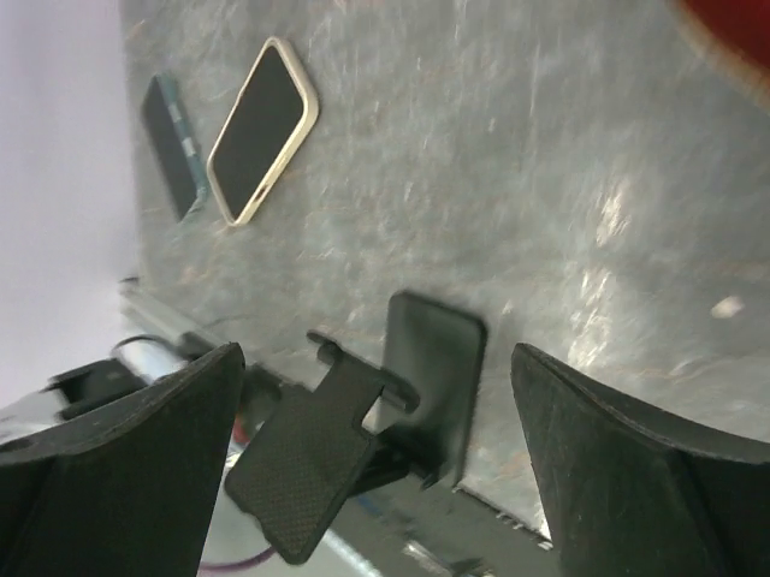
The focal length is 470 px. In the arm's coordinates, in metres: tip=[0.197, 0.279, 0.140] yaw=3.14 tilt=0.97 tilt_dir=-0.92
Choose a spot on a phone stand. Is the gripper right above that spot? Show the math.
Phone stand: at (314, 457)
Going straight down, the gripper lands at: (538, 302)
Gap right in the picture: about -0.068 m
Gap up in the picture: about -0.070 m
Picture right, in the arm's axes = (cos(yaw), sin(yaw)) = (cos(3.14), sin(3.14)) = (-1.000, 0.002)
Picture up, in the arm's axes = (-sin(yaw), cos(yaw)) = (-0.002, -1.000)
Move = gap right * picture right + gap up * picture up = -0.068 * (-1.000, 0.002) + (-0.070) * (-0.002, -1.000) = (0.068, 0.070) m
Goal = tip + move = (0.197, 0.279) + (0.068, 0.070) = (0.265, 0.349) m
Distance to move = sqrt(0.068^2 + 0.070^2) = 0.098 m
Lined up (within 0.02 m)? 0.098 >= 0.02, so no
